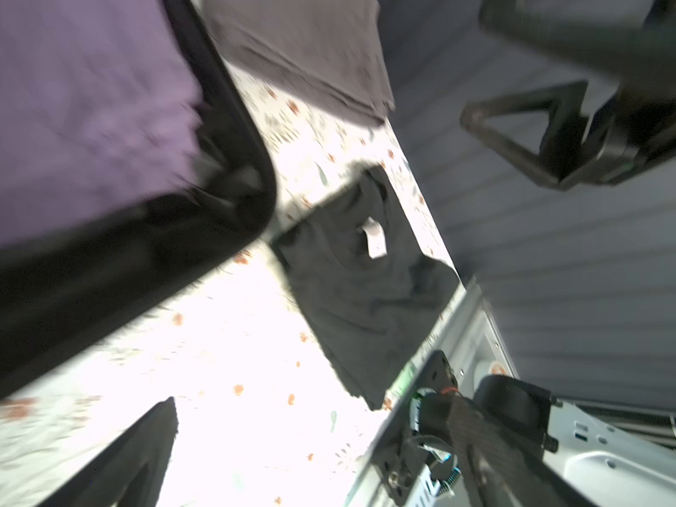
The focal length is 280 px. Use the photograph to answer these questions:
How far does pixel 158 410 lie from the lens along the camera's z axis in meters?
0.082

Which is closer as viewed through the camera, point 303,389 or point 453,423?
point 453,423

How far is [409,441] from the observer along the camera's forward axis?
0.371 m

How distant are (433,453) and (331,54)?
1.757 ft

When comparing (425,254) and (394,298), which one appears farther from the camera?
(425,254)

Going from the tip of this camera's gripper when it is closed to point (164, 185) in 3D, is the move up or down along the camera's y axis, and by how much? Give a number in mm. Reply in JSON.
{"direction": "up", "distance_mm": 96}

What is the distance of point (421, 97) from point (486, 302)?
1.315 ft

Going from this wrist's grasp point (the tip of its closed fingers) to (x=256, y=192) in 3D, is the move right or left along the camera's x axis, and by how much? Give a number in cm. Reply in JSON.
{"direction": "left", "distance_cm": 5.5}

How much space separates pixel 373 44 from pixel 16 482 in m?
0.602

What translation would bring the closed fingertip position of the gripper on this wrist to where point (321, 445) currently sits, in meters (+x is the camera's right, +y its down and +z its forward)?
(-0.009, 0.135, 0.201)

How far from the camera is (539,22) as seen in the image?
0.424 feet

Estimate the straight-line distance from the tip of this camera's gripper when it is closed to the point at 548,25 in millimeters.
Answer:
174

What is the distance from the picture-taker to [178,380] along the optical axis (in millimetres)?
220

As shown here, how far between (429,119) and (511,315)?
394 millimetres

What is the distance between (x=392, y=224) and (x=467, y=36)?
1.015 ft

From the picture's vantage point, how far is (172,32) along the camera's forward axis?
0.189 metres

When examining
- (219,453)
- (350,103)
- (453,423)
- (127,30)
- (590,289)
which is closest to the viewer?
(453,423)

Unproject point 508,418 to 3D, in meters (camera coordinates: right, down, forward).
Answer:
(0.168, 0.154, 0.300)

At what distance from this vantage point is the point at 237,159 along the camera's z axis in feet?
0.729

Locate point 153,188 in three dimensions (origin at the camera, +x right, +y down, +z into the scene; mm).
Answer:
(-128, -42, 186)

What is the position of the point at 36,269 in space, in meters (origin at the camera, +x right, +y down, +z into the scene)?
(-0.189, 0.009, 0.161)

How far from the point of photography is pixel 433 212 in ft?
2.004

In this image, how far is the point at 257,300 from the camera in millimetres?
282

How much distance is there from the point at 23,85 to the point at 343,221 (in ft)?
0.934

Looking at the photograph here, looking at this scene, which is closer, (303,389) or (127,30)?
(127,30)

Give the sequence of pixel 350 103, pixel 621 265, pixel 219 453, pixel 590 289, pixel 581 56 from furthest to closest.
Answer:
pixel 590 289 > pixel 621 265 > pixel 350 103 > pixel 219 453 > pixel 581 56

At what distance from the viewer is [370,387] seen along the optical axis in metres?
0.343
